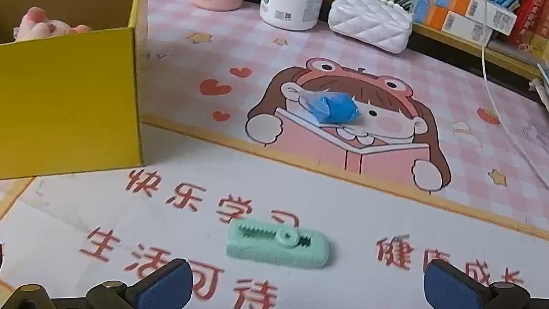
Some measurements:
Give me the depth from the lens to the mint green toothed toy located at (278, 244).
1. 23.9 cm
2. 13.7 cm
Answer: 1
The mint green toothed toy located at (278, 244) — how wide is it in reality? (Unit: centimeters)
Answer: 2.7 cm
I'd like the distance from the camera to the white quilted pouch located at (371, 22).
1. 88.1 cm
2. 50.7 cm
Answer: 2
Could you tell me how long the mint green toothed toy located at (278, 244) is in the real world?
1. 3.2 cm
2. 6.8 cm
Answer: 2
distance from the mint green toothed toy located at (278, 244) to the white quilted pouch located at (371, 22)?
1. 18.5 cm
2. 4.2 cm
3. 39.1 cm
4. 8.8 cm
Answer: 3
